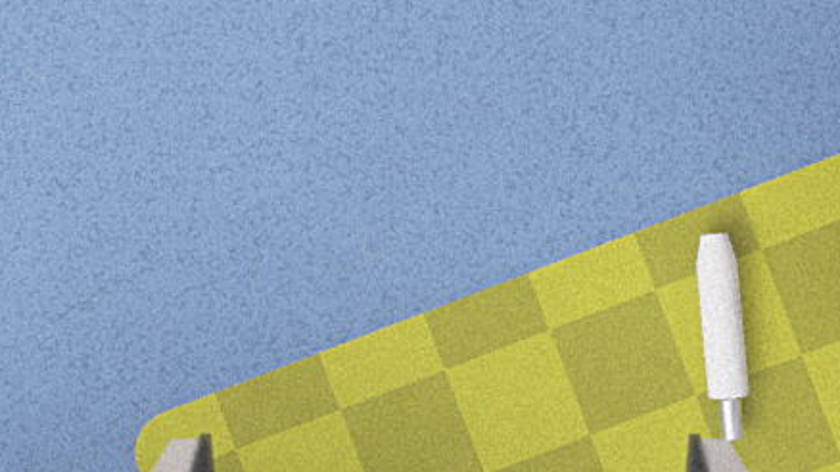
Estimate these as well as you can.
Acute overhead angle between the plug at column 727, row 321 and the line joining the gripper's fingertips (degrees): 84
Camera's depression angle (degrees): 86
